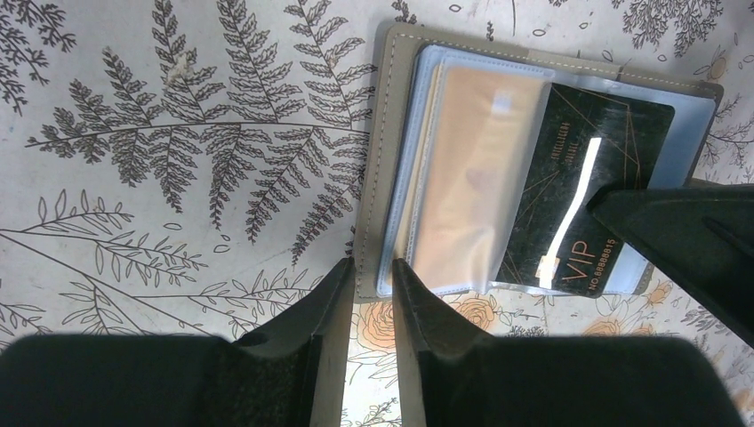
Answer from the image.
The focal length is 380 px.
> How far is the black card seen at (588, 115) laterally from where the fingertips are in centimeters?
8.5 centimeters right.
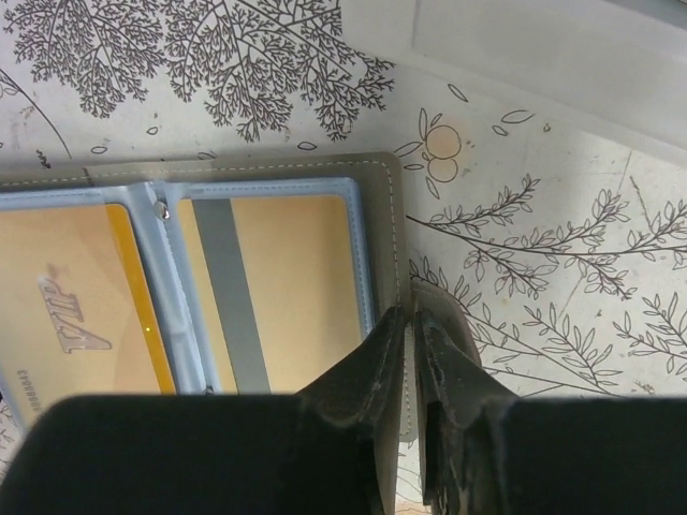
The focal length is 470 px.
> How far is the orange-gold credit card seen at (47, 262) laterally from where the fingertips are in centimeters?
12.6 centimeters left.
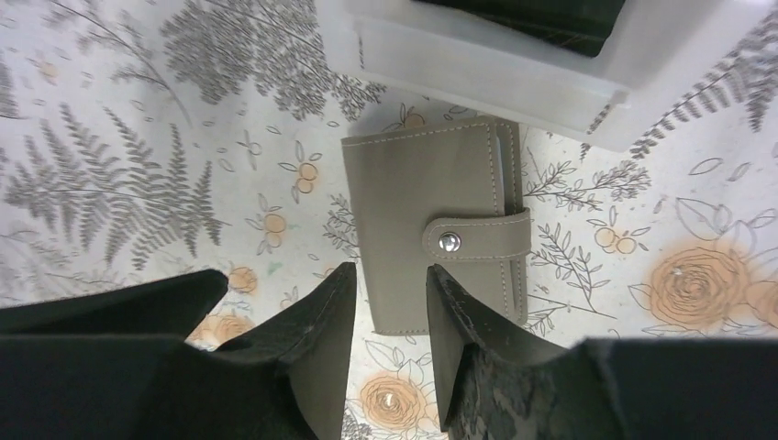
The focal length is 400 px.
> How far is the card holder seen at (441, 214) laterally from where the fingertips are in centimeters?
2.3 centimeters right.
